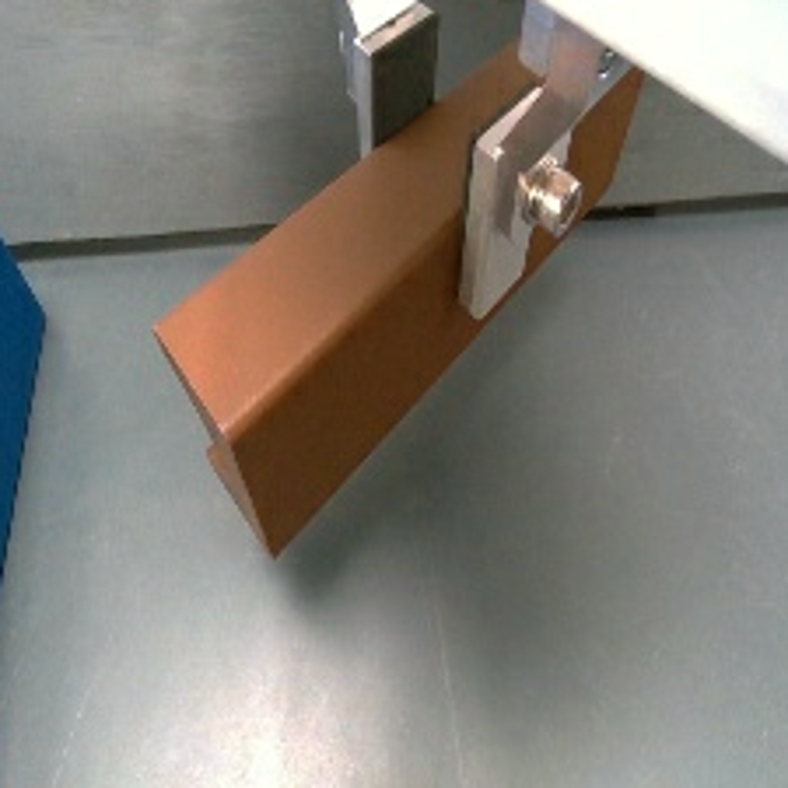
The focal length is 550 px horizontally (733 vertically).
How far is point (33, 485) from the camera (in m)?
0.190
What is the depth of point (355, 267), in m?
0.131
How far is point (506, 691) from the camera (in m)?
0.165
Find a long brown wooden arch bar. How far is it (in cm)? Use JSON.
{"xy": [295, 358], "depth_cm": 11.8}
